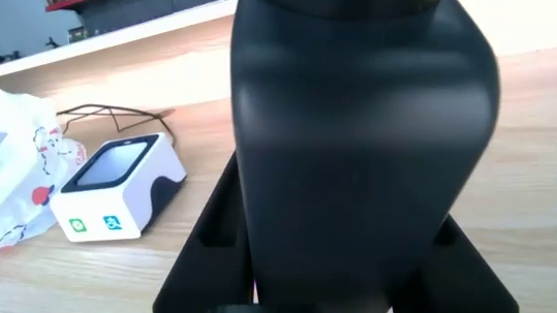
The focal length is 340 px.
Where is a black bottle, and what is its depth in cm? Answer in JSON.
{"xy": [365, 73], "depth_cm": 4.5}
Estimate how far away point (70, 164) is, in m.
0.448
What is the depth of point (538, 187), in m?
0.261
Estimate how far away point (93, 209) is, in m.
0.321
